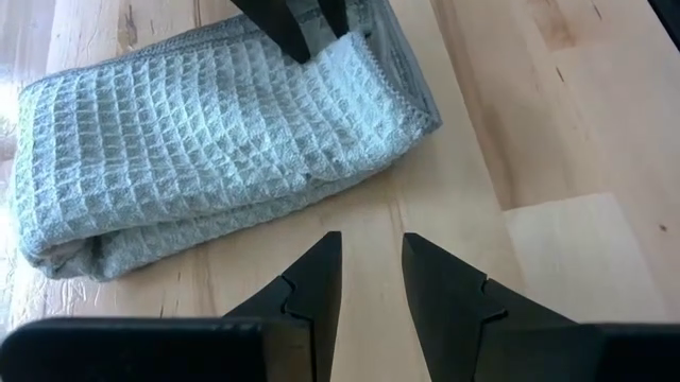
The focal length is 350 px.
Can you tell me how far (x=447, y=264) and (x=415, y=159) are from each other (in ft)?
0.281

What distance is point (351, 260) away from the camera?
148 mm

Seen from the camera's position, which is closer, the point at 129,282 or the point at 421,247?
the point at 421,247

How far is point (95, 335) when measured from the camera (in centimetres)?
3.4

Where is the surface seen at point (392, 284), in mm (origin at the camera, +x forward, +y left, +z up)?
(143, -21, -38)

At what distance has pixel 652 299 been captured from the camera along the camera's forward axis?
0.131 m

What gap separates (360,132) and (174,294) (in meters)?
0.109

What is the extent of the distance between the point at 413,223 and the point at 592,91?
108 millimetres

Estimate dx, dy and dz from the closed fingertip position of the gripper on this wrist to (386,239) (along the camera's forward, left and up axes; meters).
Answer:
(0.039, -0.009, 0.000)

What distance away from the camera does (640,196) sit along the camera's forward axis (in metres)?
0.144

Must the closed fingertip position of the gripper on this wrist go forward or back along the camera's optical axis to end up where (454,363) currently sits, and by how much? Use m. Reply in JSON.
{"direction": "back", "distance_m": 0.040}

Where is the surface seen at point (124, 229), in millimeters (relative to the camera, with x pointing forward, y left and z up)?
(143, 91, -15)

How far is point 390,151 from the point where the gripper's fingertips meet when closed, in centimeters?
4.1

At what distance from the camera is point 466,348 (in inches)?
2.51

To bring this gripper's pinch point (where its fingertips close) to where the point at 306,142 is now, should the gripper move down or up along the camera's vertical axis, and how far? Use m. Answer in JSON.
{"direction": "up", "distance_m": 0.039}

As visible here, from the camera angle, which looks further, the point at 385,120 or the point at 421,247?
the point at 385,120

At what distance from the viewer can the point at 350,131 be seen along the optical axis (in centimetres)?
13.3

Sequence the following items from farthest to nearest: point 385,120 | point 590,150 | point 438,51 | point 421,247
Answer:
point 438,51, point 590,150, point 385,120, point 421,247

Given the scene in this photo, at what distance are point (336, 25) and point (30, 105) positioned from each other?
130 millimetres

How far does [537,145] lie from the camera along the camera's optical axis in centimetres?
15.7

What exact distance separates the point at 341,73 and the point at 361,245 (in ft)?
0.238

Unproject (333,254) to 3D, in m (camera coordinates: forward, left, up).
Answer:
(0.089, 0.002, -0.015)

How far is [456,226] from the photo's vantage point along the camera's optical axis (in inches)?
5.83

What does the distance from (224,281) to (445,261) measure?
0.105m

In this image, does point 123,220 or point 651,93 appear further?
point 651,93

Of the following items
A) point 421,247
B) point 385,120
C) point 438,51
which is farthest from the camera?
point 438,51

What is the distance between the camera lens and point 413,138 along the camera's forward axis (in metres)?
0.128
